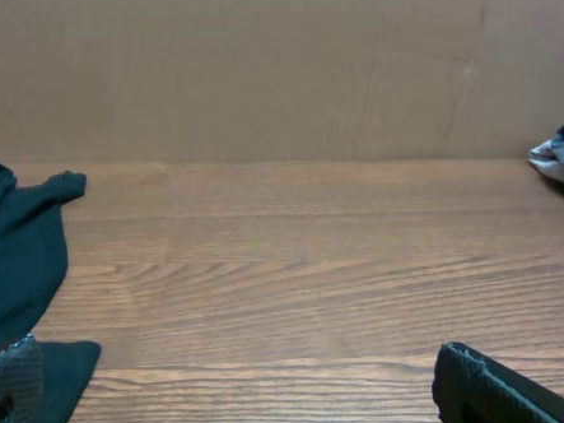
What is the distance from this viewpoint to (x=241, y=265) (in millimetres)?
398

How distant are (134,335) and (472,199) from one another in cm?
45.0

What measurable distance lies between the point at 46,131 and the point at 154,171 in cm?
16.1

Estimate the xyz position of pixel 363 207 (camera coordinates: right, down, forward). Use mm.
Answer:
(98, -5, 521)

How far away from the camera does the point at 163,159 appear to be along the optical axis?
601mm

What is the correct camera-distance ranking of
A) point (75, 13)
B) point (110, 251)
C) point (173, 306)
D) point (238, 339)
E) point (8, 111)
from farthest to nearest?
point (8, 111)
point (75, 13)
point (110, 251)
point (173, 306)
point (238, 339)

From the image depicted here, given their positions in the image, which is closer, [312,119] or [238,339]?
[238,339]

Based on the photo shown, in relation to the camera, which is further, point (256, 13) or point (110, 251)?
point (256, 13)

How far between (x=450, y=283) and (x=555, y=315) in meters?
0.084

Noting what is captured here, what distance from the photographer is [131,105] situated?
21.59 inches

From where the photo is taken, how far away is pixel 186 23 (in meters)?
0.506

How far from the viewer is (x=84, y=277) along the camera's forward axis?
363 mm

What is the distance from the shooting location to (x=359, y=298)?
0.370m

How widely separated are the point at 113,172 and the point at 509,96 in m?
0.591

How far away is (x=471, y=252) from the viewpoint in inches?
17.62

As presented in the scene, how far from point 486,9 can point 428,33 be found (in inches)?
3.17

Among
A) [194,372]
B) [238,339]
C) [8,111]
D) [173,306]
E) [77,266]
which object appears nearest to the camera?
[194,372]

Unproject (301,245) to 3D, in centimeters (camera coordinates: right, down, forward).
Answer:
(1.9, 3.5, 43.7)

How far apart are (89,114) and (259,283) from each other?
35.7cm

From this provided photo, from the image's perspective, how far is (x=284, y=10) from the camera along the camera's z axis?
519 mm

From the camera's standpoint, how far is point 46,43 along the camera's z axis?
19.25 inches

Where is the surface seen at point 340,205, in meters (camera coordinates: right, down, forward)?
(0.070, -0.007, 0.517)

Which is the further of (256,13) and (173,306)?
(256,13)
